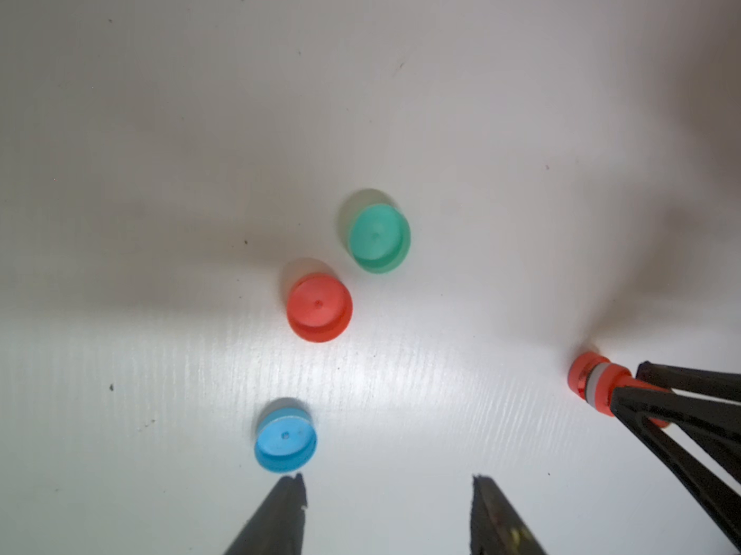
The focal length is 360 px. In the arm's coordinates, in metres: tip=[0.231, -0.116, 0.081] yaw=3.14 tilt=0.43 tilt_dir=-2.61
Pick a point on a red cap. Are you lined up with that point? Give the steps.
Red cap: at (320, 303)
Where the gripper would land: (328, 375)
Gap right in the image ≈ -0.002 m
Gap up in the image ≈ 0.033 m
Image right, in the arm's axes = (cos(yaw), sin(yaw)) = (cos(3.14), sin(3.14)) = (-1.000, 0.002)
Image up, in the arm's axes = (-sin(yaw), cos(yaw)) = (-0.002, -1.000)
Move = gap right × image right + gap up × image up = -0.002 × (-1.000, 0.002) + 0.033 × (-0.002, -1.000) = (0.002, -0.033) m
New position = tip + move = (0.231, -0.116) + (0.002, -0.033) = (0.233, -0.149) m
Distance to move = √(0.002² + (-0.033)²) = 0.033 m
Lined up (within 0.02 m)? 0.033 ≥ 0.02, so no
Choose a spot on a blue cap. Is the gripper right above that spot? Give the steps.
Blue cap: at (288, 440)
Where the gripper would land: (328, 375)
Gap right in the image ≈ -0.019 m
Gap up in the image ≈ -0.025 m
Image right, in the arm's axes = (cos(yaw), sin(yaw)) = (cos(3.14), sin(3.14)) = (-1.000, 0.002)
Image up, in the arm's axes = (-sin(yaw), cos(yaw)) = (-0.002, -1.000)
Move = gap right × image right + gap up × image up = -0.019 × (-1.000, 0.002) + (-0.025) × (-0.002, -1.000) = (0.019, 0.025) m
New position = tip + move = (0.231, -0.116) + (0.019, 0.025) = (0.250, -0.091) m
Distance to move = √(0.019² + 0.025²) = 0.031 m
Lined up (within 0.02 m)? 0.031 ≥ 0.02, so no
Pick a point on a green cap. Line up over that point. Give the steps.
Green cap: at (380, 231)
Where the gripper would land: (328, 375)
Gap right in the image ≈ 0.024 m
Gap up in the image ≈ 0.060 m
Image right, in the arm's axes = (cos(yaw), sin(yaw)) = (cos(3.14), sin(3.14)) = (-1.000, 0.002)
Image up, in the arm's axes = (-sin(yaw), cos(yaw)) = (-0.002, -1.000)
Move = gap right × image right + gap up × image up = 0.024 × (-1.000, 0.002) + 0.060 × (-0.002, -1.000) = (-0.024, -0.060) m
New position = tip + move = (0.231, -0.116) + (-0.024, -0.060) = (0.207, -0.176) m
Distance to move = √((-0.024)² + (-0.060)²) = 0.065 m
Lined up already (within 0.02 m)? 0.065 ≥ 0.02, so no
